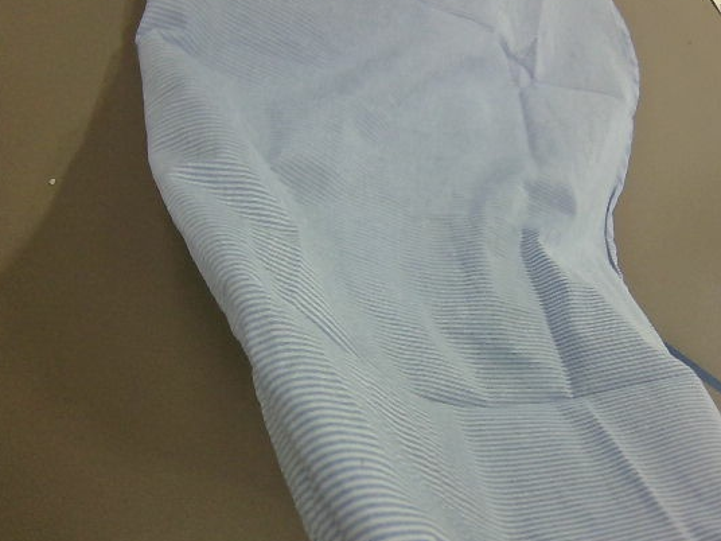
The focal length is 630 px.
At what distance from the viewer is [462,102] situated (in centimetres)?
39.2

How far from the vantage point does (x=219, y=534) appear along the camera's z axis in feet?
0.949

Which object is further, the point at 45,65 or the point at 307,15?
the point at 307,15

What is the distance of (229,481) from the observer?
0.295 metres

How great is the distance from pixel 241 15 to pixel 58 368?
19.2cm

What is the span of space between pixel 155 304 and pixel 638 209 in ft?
1.355

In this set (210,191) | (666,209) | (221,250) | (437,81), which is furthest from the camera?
(666,209)

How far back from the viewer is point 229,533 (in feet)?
0.957

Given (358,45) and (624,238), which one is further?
(624,238)

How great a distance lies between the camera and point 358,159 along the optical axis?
34.2cm

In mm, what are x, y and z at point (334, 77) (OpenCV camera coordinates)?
(-14, -105, 345)

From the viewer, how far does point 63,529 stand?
255 millimetres

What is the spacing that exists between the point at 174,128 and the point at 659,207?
437 mm

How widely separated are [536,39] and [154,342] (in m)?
0.336

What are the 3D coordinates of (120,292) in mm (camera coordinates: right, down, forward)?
(-106, 10, 280)

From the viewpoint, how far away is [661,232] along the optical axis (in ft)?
1.783

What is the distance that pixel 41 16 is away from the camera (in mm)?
280

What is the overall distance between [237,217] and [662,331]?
0.405 m

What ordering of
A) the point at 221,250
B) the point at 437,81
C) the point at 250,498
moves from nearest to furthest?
the point at 221,250 → the point at 250,498 → the point at 437,81

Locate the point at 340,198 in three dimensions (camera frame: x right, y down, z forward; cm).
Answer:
(-1.0, -3.8, 33.2)

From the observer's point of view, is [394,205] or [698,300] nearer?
[394,205]

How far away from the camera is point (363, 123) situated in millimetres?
349

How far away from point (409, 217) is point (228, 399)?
0.460ft
